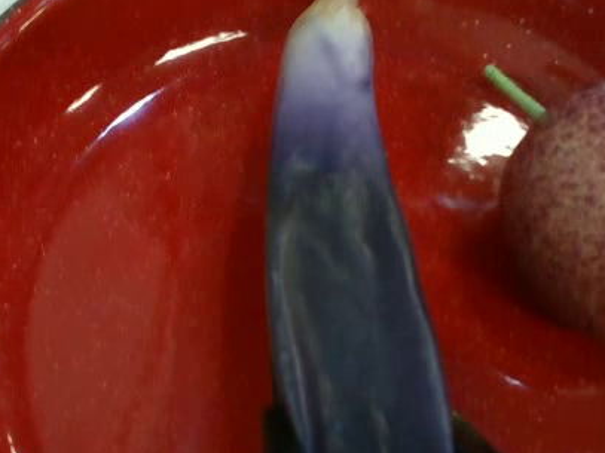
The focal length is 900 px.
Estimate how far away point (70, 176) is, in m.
0.268
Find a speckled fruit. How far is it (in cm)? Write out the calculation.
Pixel: (602, 229)
Edges: (587, 89), (587, 331)
Apparent size = 331 − 89 = 242 px
Real size ≈ 5.6 cm
Distance = focal length × real size / apparent size = 900 × 5.6 / 242 = 20.8 cm
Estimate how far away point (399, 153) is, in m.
0.263
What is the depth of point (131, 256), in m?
0.262
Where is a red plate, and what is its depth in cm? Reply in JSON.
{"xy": [23, 394], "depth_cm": 24.9}
